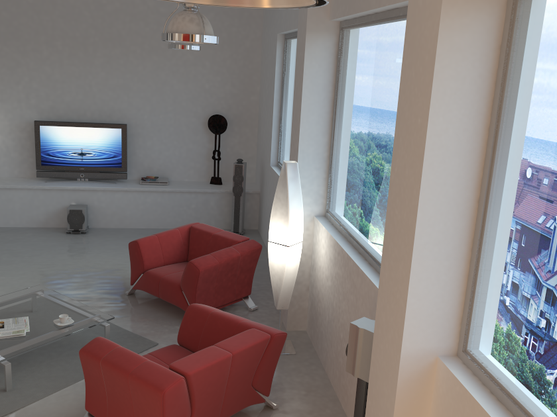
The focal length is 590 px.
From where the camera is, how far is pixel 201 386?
3714 millimetres

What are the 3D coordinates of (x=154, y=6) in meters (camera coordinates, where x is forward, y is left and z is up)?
(8.97, 1.90, 3.09)

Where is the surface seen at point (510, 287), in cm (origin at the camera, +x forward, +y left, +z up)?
(258, -102, -35)

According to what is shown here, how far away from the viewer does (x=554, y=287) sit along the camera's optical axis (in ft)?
7.50

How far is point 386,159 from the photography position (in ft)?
13.5

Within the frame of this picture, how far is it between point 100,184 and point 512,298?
7.56 metres

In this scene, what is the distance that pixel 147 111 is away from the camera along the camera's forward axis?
30.6 ft

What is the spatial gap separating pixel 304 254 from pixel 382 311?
2.55 metres

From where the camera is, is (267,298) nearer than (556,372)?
No

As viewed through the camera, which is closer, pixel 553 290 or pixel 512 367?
pixel 553 290

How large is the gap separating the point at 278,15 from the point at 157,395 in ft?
18.8

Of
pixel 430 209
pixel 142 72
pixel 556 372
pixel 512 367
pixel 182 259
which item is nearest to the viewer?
pixel 556 372

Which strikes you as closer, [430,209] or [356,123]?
[430,209]

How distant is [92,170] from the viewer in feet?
30.1

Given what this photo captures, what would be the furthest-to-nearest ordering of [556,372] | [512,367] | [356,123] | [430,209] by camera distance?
1. [356,123]
2. [430,209]
3. [512,367]
4. [556,372]

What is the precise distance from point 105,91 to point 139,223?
6.96ft

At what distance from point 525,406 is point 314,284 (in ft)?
10.6

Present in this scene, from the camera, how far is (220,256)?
5.94 metres

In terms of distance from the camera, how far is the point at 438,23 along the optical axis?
2.58 metres

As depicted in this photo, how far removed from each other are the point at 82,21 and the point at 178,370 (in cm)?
689

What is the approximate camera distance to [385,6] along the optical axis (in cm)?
386

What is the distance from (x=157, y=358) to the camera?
4423 mm

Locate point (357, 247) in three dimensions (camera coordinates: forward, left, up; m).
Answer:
(4.66, -0.62, -0.31)
